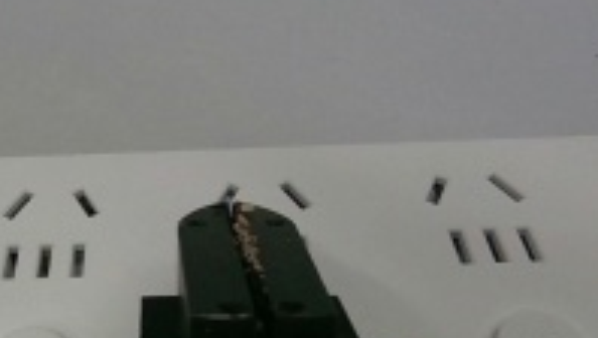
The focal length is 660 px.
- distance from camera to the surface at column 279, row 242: 8.9 centimeters
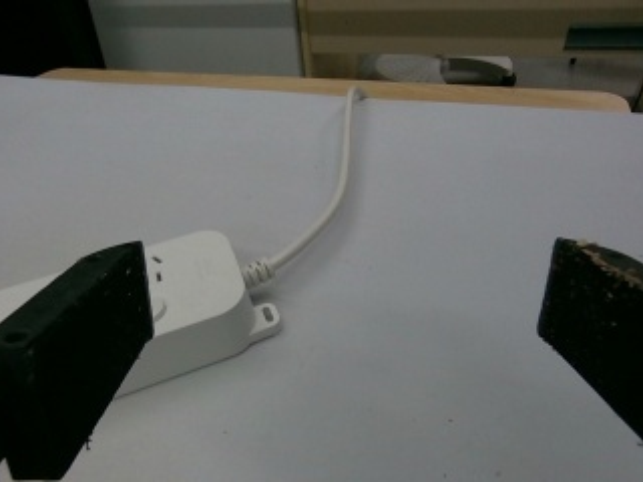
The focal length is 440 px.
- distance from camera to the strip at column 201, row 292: 20.5 centimeters
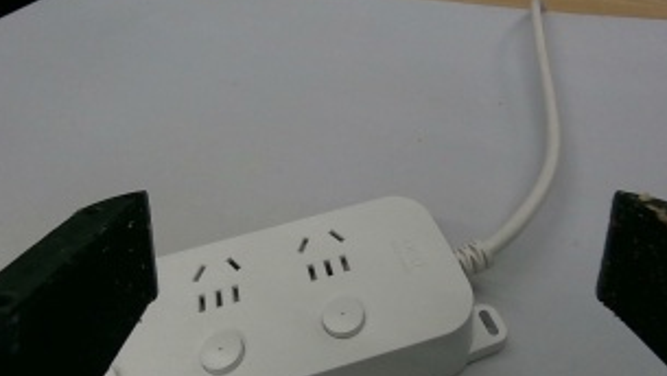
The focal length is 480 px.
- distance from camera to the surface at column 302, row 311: 16.8 centimeters
